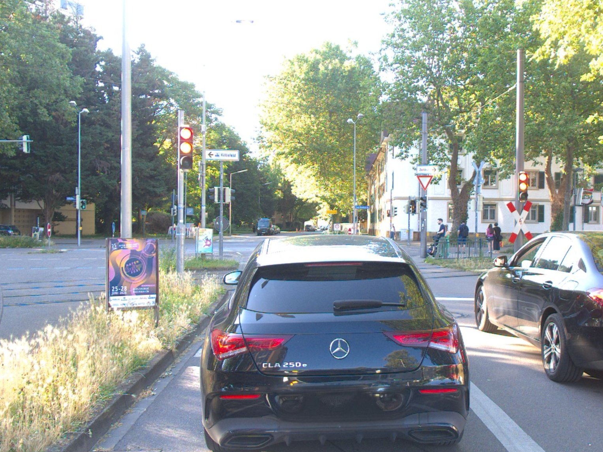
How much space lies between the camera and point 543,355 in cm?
684

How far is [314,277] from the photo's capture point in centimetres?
416

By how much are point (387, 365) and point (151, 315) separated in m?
5.73

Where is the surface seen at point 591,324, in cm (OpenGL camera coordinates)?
(255, -83, -550)

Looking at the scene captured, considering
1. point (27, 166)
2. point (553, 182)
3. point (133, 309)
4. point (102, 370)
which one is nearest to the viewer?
point (102, 370)

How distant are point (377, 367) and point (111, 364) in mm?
3096

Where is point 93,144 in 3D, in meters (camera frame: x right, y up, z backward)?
(-17.84, 6.69, -55.23)

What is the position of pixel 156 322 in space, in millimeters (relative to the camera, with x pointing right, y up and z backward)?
(-1878, -1192, -8332)

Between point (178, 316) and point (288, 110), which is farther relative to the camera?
point (288, 110)

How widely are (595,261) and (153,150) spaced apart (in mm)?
57942

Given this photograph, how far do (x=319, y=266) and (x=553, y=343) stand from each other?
3.46 metres

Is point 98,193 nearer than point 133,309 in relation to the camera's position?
No

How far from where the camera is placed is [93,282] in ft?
58.1

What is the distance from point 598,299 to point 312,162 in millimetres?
71579

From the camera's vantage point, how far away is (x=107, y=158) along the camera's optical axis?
56832 mm

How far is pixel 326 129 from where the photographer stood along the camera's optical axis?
6108 centimetres

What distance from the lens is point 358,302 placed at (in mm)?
3687

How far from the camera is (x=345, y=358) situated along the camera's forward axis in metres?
3.51

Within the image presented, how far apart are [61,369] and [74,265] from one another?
18603 mm

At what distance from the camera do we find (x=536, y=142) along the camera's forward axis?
3479cm

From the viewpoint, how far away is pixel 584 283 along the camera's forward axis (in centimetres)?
587

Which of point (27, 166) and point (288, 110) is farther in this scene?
point (288, 110)

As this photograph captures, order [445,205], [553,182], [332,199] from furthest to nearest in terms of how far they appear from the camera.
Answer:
[332,199] → [445,205] → [553,182]
